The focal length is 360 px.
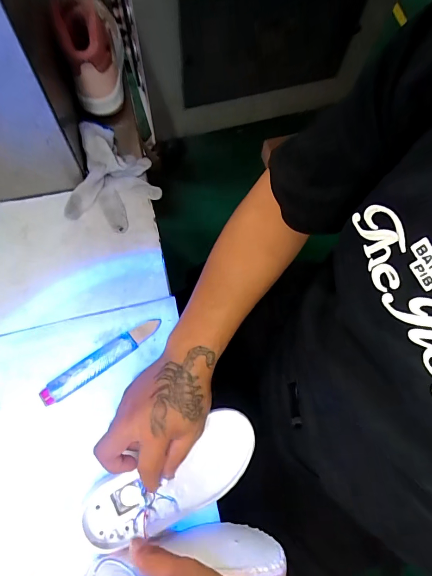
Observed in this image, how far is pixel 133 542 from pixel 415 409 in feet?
0.921

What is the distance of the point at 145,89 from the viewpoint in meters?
1.116

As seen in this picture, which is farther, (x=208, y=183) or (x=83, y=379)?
(x=208, y=183)

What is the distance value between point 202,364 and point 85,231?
27.2 cm

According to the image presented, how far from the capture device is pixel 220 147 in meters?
1.483

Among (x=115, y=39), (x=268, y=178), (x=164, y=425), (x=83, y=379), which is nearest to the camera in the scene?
(x=164, y=425)

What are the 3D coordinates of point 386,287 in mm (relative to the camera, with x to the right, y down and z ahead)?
(118, 0, 250)

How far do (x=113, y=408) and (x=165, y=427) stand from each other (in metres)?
0.118

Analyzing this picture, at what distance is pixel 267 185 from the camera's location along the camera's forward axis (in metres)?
0.390

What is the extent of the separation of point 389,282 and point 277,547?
11.81 inches

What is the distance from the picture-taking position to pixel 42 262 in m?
0.503

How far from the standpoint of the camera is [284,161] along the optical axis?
37.0 cm

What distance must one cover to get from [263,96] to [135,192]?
3.148 feet

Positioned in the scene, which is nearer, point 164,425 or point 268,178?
point 164,425

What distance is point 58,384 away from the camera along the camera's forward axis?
44.0 centimetres

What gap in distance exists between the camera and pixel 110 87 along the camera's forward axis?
54.6cm

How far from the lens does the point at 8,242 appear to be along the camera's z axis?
1.656ft

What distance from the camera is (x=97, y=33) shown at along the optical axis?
495 mm

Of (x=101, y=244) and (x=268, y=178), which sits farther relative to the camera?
(x=101, y=244)

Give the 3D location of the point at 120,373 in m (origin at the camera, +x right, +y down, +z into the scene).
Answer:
(-0.120, 0.107, 0.452)

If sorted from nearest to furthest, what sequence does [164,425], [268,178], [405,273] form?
1. [405,273]
2. [164,425]
3. [268,178]

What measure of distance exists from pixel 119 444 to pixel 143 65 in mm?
1024

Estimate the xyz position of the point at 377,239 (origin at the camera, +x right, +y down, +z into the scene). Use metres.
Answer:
(0.116, -0.035, 0.260)
